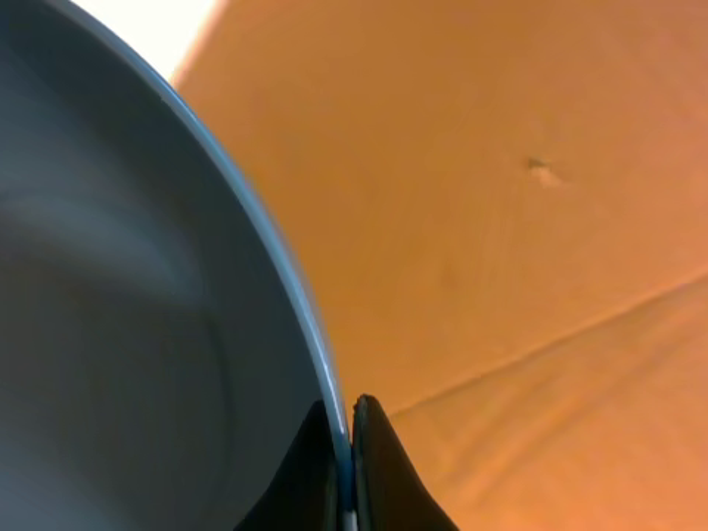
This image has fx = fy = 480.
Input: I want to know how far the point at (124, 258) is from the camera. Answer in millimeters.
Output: 128
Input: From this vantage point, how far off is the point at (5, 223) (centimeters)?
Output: 13
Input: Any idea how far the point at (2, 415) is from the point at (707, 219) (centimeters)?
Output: 36
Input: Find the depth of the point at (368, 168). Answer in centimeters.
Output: 39
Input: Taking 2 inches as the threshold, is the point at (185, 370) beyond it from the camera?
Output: yep
